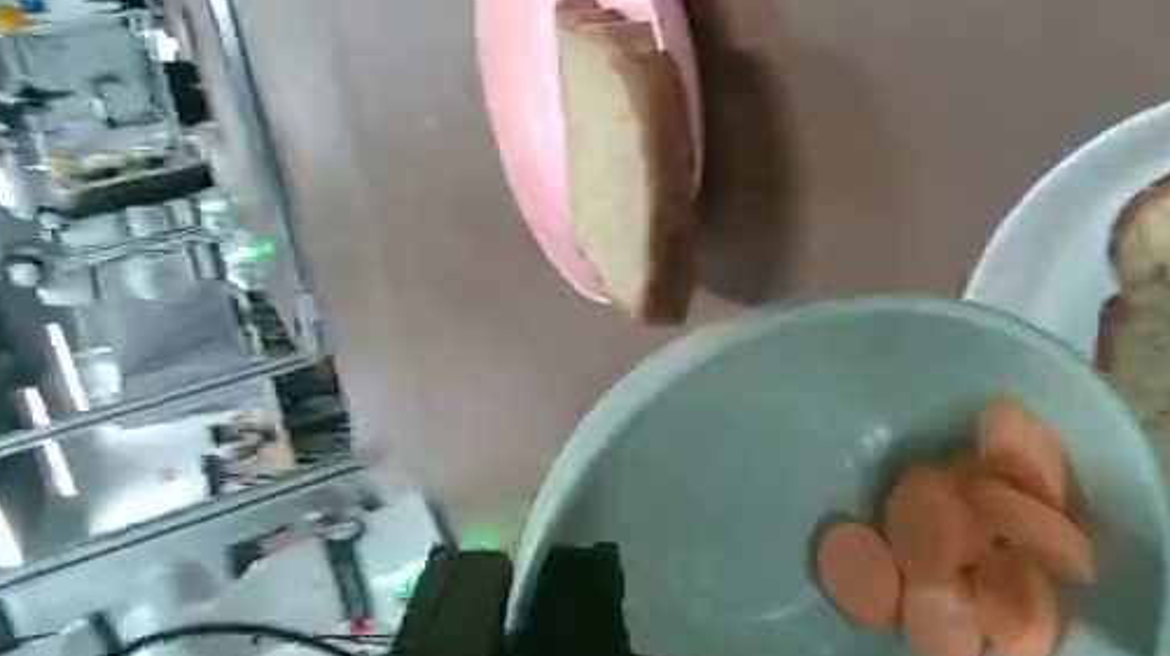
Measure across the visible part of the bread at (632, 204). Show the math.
Real size ≈ 11.5 cm
Opposite edges: (617, 13), (642, 320)
Apparent size = √((642 - 617)² + (320 - 13)²) = 308 px
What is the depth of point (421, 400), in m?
1.081
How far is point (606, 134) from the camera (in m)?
0.340
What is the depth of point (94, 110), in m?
5.297
